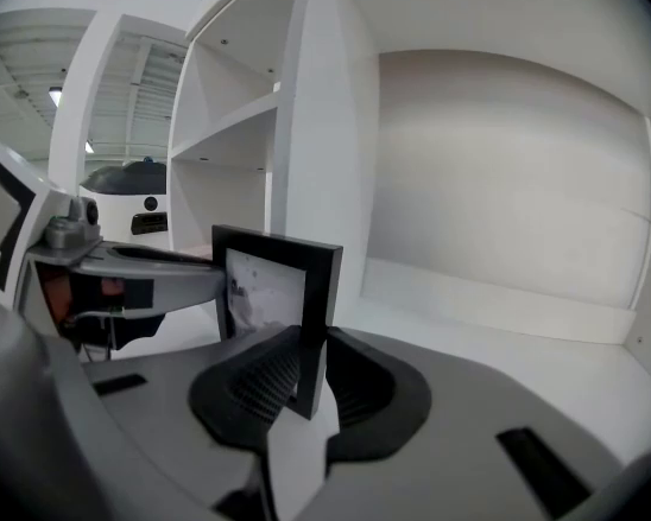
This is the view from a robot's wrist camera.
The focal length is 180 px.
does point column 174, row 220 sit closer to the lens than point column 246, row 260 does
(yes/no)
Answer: No.
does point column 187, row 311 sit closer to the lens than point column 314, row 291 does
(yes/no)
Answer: No.
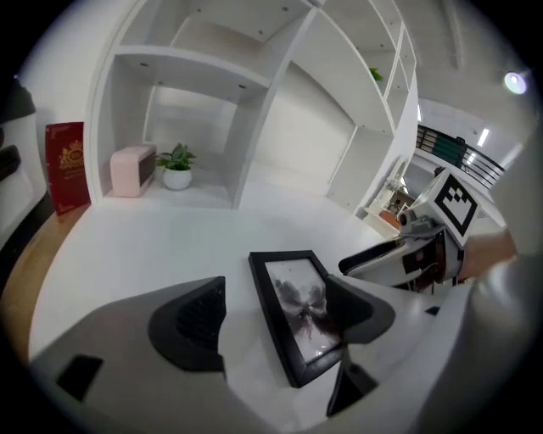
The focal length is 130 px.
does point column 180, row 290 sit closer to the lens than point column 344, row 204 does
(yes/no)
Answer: Yes.
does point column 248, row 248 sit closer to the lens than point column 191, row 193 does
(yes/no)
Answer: Yes.
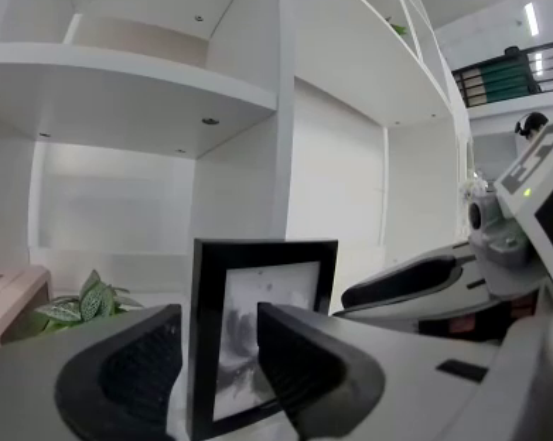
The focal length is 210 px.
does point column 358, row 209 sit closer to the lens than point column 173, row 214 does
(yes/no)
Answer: No.
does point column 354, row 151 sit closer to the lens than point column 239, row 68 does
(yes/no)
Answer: No.
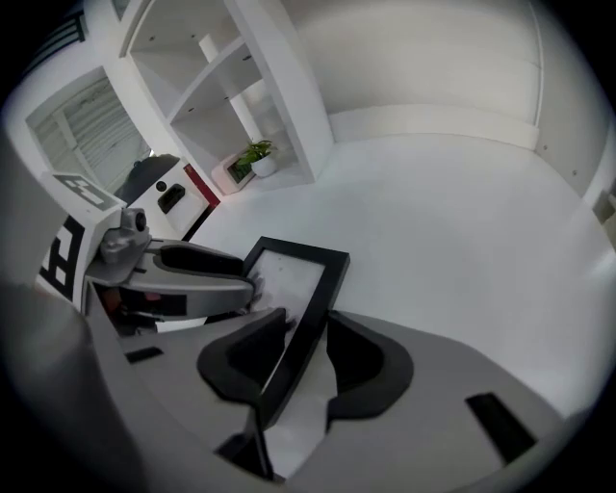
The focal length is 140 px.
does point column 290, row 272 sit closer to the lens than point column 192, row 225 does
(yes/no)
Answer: Yes.
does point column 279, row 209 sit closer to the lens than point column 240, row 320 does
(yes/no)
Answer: No.
